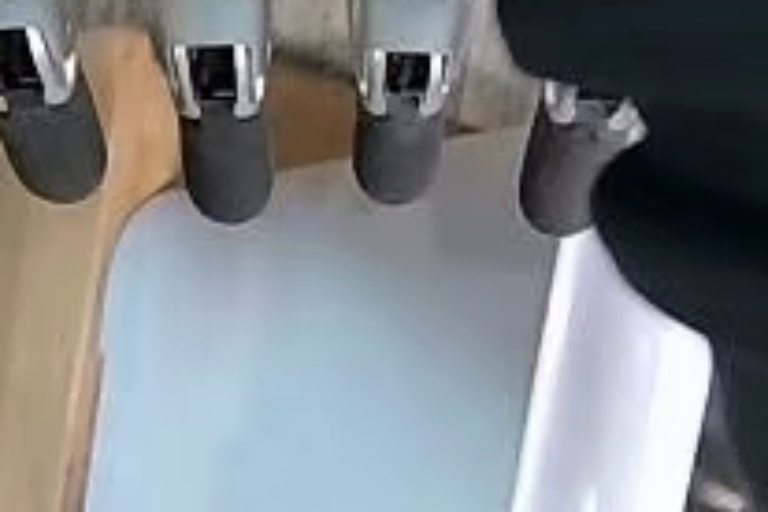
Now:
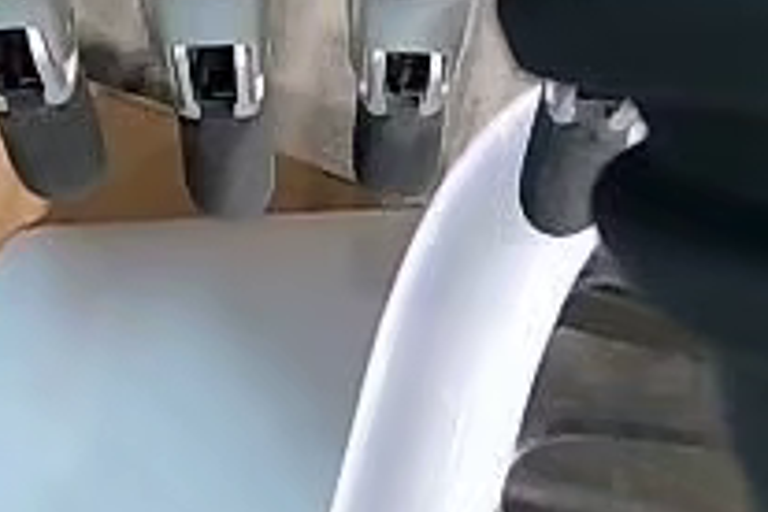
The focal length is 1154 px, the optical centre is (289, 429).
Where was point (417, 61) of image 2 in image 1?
on the gripper
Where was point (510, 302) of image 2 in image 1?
hidden
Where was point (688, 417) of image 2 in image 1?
out of view
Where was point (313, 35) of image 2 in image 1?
out of view
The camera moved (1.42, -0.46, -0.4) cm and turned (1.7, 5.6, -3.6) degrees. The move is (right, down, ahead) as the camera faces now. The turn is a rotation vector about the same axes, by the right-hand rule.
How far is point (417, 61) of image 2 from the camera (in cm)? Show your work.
Same point in image 1: it moves with the camera, so can't triangulate
Depth ≈ 16.0 cm
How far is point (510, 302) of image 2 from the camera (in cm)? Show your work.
Same point in image 1: hidden, so can't triangulate
Depth ≈ 20.3 cm
